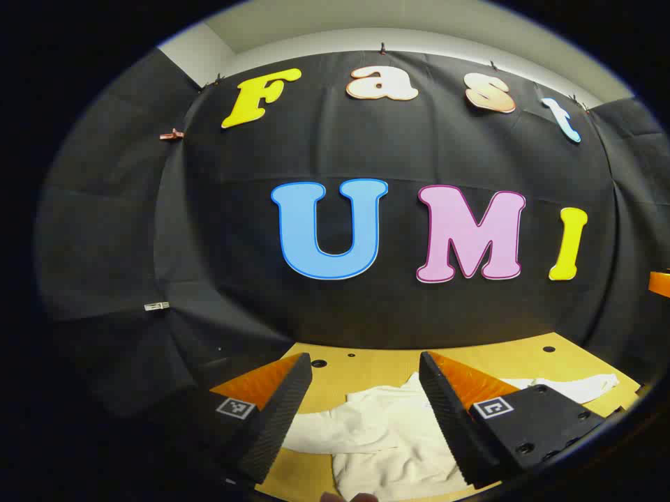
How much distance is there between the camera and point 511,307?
55.7cm

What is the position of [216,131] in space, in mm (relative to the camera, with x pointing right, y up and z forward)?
(-474, 512, 648)

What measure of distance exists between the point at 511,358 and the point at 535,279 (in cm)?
32.1

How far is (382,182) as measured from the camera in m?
0.57

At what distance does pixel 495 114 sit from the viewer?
0.44 metres

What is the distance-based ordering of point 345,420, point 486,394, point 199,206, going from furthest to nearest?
point 199,206
point 345,420
point 486,394

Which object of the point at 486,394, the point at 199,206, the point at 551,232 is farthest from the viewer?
the point at 199,206

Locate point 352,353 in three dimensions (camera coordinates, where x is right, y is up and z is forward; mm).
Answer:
(51, -413, 713)

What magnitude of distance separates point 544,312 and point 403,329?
1.876 ft

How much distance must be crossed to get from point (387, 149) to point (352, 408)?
76.8 centimetres

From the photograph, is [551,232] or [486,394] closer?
[486,394]

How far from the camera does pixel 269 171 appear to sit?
2.067ft

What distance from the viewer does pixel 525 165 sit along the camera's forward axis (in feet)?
1.48

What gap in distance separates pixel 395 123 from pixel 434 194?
270mm

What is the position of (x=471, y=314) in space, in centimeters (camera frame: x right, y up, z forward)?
(43.7, -23.7, 59.9)

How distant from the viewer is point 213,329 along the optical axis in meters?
0.71

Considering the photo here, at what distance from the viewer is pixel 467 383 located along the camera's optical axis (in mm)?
81

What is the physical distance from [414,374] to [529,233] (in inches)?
23.92

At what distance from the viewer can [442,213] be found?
0.55 meters

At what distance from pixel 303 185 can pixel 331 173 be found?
8.6 centimetres

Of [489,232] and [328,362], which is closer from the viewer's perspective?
[489,232]

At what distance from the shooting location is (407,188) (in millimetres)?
565

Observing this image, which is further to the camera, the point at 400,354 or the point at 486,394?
the point at 400,354
